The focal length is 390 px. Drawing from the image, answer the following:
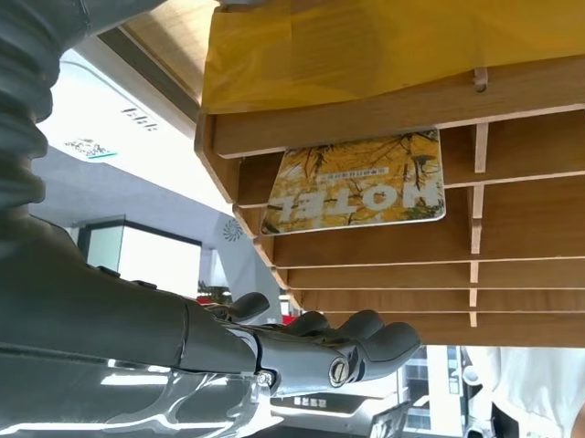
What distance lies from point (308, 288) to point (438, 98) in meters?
0.13

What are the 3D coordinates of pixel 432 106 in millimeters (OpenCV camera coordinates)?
(45, -36, 125)

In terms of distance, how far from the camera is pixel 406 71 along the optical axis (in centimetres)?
12.9

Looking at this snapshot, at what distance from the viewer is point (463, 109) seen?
0.395 ft

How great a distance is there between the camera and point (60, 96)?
0.627 ft

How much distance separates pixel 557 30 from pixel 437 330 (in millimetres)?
177

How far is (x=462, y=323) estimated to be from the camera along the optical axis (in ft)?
0.76

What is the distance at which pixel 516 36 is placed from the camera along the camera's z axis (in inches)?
4.57

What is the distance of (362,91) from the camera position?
0.446 feet

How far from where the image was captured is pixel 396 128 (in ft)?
0.42

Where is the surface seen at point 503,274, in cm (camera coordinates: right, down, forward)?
(10.3, 2.7, 18.7)

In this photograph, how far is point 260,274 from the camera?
1526 mm

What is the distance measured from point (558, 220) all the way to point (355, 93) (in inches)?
4.24

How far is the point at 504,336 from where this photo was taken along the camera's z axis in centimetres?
22.0

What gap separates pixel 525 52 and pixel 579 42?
0.01m

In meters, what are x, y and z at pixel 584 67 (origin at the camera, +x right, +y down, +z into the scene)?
(0.085, -0.044, 0.110)
